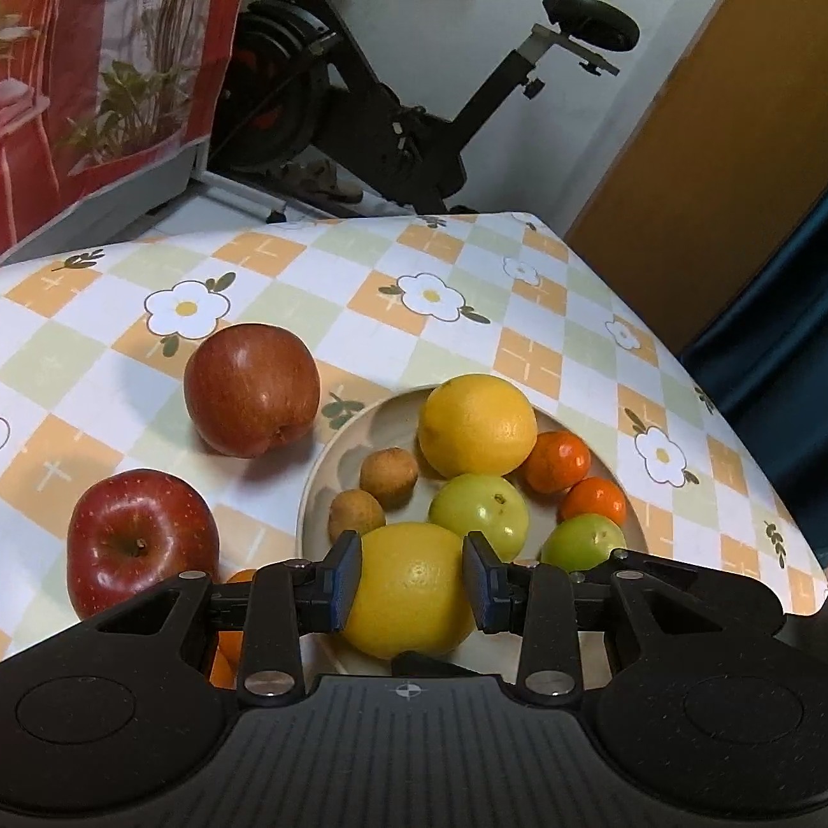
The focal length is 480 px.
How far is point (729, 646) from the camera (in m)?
0.060
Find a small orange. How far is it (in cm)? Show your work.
Position in the image: (558, 461)
Edge pixels: (541, 493), (572, 434)
Size in pixels = √((572 - 541)² + (493 - 434)²) = 67 px
Physical size ≈ 3.7 cm
Depth = focal length · physical size / size in pixels = 480 · 3.7 / 67 = 26.5 cm
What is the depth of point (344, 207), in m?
1.235
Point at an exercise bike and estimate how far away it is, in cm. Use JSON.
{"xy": [279, 104], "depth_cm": 94.4}
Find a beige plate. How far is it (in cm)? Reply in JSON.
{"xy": [388, 423], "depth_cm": 24.8}
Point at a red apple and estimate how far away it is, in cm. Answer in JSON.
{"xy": [141, 527], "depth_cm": 14.1}
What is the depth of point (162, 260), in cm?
29.0
